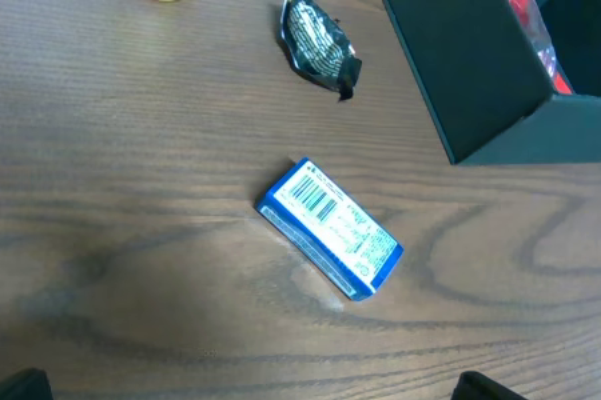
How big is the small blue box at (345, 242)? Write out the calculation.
Real size: about 7.5 cm
Edges: (281, 181), (384, 280)
Size in the image = sqrt((384 - 281)^2 + (280 - 181)^2) = 143 px
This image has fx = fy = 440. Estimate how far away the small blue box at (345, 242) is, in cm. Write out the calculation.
Distance = focal length * real size / size in the image = 440 * 7.5 / 143 = 23.1 cm
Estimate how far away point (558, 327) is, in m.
0.288
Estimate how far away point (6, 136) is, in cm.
21.0
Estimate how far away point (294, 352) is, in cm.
21.9
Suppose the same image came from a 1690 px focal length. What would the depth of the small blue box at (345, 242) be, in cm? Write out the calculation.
Distance = focal length * real size / size in the image = 1690 * 7.5 / 143 = 88.6 cm
